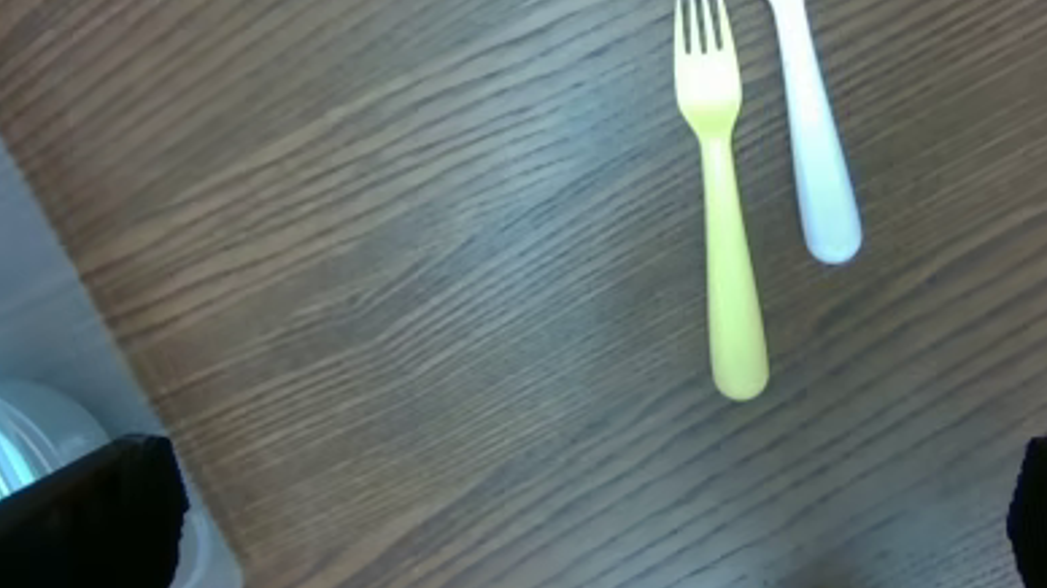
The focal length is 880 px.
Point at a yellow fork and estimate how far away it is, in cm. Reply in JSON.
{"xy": [708, 71], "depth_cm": 34.7}
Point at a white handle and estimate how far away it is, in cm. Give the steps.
Location: (821, 171)
Edges: (787, 3), (838, 262)
Size in pixels = √((838 − 787)² + (262 − 3)²) = 264 px
True size ≈ 10.4 cm
Depth = focal length × true size ÷ size in pixels = 880 × 10.4 ÷ 264 = 34.7 cm
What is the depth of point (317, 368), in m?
0.369
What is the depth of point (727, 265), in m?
0.346
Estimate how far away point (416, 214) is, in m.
0.364
